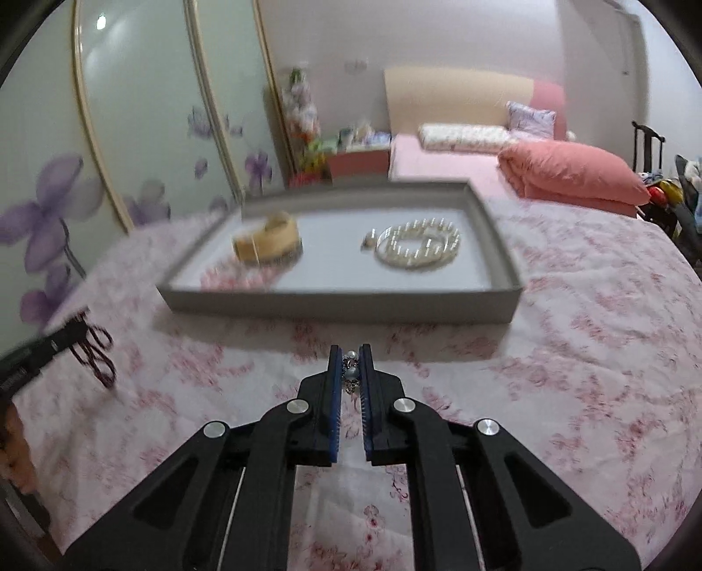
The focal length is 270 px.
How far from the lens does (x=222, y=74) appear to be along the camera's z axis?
1.16 meters

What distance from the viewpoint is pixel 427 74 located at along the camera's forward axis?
1.49m

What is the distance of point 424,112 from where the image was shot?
1693 mm

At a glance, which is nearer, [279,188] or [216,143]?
[216,143]

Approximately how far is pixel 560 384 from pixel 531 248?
16.1cm

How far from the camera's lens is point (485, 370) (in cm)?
15.6

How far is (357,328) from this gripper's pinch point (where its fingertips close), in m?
0.07

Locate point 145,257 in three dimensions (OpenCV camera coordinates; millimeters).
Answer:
(-365, -50, 377)

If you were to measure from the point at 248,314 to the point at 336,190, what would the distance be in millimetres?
213

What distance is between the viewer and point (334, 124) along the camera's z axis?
1940mm

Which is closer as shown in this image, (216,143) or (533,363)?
(533,363)

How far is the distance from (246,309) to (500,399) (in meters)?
0.20

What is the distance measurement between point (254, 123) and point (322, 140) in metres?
0.59

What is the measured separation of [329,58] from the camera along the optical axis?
156.0 cm

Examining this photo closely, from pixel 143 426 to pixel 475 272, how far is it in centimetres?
31.7

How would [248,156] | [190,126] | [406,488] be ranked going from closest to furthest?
[406,488] → [190,126] → [248,156]

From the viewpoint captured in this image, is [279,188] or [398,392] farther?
[279,188]

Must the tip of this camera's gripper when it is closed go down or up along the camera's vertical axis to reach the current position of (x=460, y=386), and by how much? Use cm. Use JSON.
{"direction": "down", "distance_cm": 2.7}

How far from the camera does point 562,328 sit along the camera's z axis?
164 mm

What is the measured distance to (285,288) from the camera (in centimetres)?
25.0

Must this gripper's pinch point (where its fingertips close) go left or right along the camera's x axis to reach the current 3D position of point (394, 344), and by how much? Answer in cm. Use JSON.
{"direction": "right", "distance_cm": 3.0}

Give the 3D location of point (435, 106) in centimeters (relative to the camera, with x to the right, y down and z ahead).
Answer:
(63.5, -134.6, 163.8)

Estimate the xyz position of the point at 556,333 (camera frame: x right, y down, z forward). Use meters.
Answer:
(0.159, 0.037, 0.162)

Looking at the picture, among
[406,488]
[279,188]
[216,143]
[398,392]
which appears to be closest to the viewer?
[398,392]

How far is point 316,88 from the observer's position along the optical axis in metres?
1.75

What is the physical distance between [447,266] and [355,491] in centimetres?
19.8

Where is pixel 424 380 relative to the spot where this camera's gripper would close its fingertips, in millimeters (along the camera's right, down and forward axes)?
(46, 24, 32)
